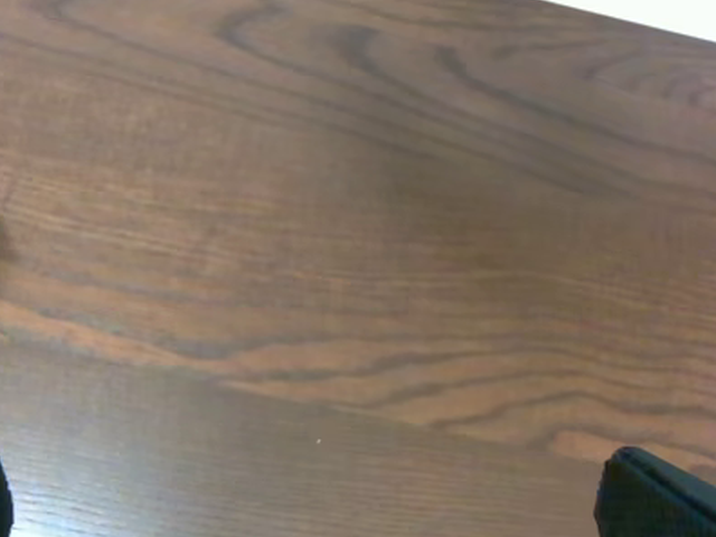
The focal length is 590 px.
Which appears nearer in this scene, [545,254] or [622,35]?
[545,254]

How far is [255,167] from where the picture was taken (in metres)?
0.416

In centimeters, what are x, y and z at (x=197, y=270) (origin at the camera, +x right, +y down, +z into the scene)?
(-10.9, 0.1, 39.0)

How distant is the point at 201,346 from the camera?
1.239ft

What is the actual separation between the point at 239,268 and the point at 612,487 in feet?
1.067

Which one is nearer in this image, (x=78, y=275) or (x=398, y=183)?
(x=78, y=275)

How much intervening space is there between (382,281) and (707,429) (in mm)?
250

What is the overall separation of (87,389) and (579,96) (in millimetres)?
422

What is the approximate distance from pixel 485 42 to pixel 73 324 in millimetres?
373

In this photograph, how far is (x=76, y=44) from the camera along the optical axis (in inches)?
16.16

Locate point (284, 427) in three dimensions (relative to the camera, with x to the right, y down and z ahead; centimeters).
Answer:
(-4.8, 10.3, 37.6)

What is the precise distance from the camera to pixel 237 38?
0.437 m

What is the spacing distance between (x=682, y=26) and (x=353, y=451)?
42.9cm

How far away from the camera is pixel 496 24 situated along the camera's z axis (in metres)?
0.483

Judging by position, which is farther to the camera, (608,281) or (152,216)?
(608,281)

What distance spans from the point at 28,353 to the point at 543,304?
1.156ft

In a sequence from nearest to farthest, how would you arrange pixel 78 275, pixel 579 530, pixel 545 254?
1. pixel 78 275
2. pixel 579 530
3. pixel 545 254

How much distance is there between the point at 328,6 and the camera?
1.505 feet

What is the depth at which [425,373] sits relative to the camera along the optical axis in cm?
40.4

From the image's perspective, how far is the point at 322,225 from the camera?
1.362 ft

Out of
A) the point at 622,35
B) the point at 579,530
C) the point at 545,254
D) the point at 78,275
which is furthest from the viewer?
the point at 622,35

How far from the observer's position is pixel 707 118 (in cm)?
50.0

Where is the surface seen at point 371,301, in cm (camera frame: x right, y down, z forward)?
(0.8, 2.3, 40.9)
